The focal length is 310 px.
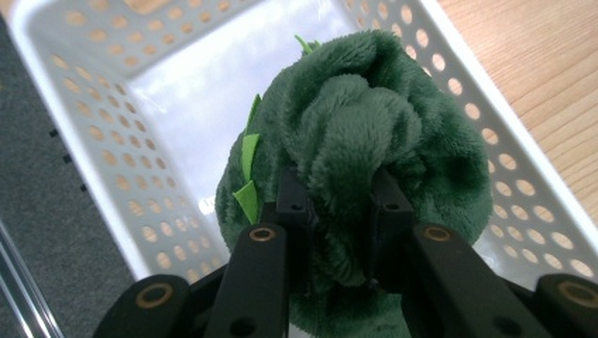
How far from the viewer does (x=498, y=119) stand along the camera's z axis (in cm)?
13.0

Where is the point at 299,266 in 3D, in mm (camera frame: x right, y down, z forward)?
(0, 26, 80)

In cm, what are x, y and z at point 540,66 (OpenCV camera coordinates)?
(16.2, -6.9, 20.4)

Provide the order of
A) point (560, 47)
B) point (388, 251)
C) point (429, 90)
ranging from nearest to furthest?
point (388, 251)
point (429, 90)
point (560, 47)

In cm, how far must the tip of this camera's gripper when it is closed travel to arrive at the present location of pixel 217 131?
11.7

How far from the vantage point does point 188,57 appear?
0.685 ft

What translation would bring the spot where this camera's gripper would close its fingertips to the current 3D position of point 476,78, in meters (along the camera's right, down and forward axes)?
(0.066, -0.046, 0.016)

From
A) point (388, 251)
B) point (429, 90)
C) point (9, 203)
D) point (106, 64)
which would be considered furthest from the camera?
point (9, 203)

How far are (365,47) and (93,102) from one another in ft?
0.471

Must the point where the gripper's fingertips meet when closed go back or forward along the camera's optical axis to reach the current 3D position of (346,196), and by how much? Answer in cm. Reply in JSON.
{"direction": "back", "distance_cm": 3.0}

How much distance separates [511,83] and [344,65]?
173mm

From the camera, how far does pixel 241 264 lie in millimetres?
62

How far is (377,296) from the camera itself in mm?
90

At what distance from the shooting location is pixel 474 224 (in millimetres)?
98

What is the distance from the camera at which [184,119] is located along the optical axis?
207mm

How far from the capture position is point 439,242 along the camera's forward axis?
0.068 meters

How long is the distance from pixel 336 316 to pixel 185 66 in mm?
187

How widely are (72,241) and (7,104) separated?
417mm

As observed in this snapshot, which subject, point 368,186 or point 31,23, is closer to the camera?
point 368,186

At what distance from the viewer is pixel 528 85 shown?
20.3cm

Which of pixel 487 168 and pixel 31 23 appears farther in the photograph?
pixel 31 23

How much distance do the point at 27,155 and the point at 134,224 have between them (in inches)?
37.65

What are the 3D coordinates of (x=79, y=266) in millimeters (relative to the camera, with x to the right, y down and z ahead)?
(-581, 259, 803)

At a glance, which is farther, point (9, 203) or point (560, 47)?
point (9, 203)

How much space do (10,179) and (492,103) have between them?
110.7 cm

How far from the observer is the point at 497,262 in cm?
19.1

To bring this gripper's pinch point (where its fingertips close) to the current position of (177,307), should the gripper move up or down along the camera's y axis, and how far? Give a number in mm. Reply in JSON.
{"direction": "down", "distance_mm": 17}
